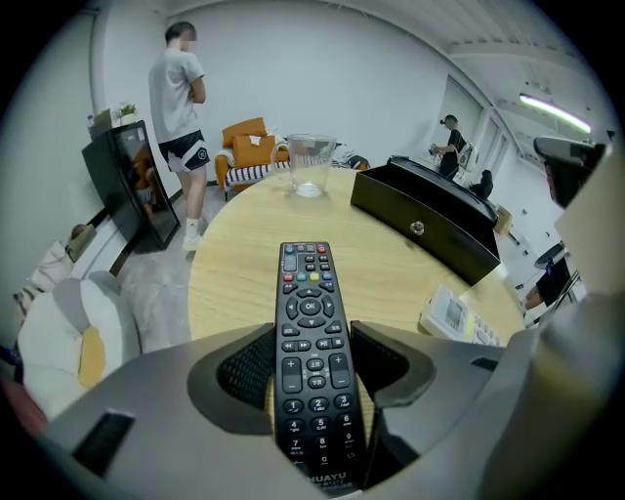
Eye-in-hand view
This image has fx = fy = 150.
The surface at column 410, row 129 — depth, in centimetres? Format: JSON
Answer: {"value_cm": 172.3}
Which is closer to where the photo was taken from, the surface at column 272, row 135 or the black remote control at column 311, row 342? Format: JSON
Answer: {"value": "black remote control at column 311, row 342"}
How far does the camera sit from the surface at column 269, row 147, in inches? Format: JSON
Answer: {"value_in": 58.5}
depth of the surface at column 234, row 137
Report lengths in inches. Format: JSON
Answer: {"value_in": 48.9}
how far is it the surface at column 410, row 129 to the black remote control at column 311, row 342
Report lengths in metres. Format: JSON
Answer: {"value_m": 3.101}
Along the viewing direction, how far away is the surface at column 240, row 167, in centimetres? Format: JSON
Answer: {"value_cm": 139.6}
